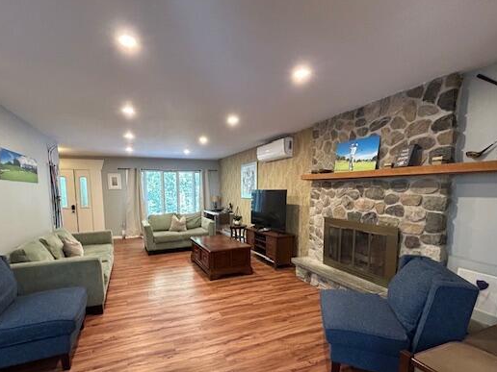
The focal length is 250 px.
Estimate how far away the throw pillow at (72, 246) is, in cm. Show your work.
Opposite edges: (62, 247), (83, 248)
Physical span ≈ 27.1 cm
Span in the image = √((83 - 62)² + (248 - 247)²) = 21 px
Depth = focal length × physical span / span in the image = 250 × 27.1 / 21 = 322.6 cm
